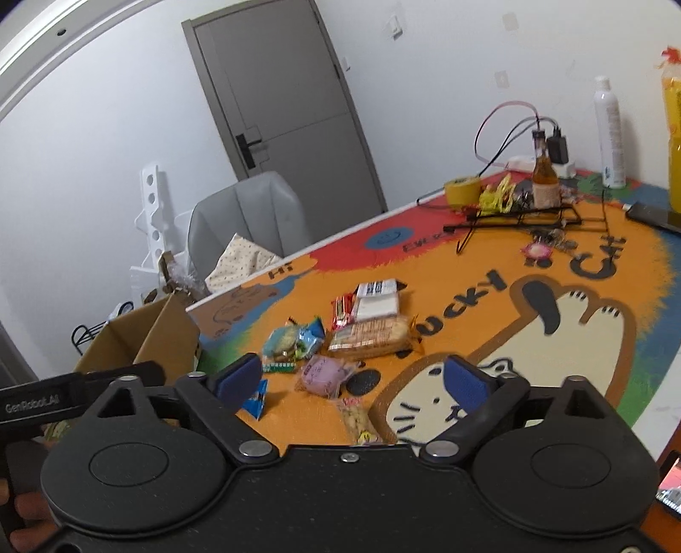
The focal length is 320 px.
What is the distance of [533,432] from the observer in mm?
56

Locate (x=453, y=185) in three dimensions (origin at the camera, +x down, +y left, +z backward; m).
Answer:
(-0.191, -0.209, -0.594)

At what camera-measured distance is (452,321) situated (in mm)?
337

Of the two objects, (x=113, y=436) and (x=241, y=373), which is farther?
(x=241, y=373)

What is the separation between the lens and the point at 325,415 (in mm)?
281

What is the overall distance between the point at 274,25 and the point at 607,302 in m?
2.267

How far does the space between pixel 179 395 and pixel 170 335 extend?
0.343 meters

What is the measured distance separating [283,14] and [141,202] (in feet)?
5.141

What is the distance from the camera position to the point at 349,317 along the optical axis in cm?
37.8

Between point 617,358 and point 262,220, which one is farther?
point 262,220

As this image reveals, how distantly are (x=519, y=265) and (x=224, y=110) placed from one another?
195.8 centimetres

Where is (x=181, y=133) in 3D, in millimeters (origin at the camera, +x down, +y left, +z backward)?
(-929, 1060, -1650)

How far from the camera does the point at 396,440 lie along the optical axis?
234 mm

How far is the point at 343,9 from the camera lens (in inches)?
51.69

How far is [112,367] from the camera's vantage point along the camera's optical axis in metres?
0.390

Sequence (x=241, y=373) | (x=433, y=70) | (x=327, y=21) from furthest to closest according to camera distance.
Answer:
(x=327, y=21)
(x=433, y=70)
(x=241, y=373)

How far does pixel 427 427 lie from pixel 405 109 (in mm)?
1501

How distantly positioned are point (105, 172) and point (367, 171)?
1.829 metres

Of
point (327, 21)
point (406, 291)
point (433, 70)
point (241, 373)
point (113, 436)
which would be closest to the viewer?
point (113, 436)

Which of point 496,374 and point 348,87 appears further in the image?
point 348,87

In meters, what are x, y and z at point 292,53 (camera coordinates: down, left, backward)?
(-1.485, 0.370, -1.666)

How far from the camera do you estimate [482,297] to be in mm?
353

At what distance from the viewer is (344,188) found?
213.0cm
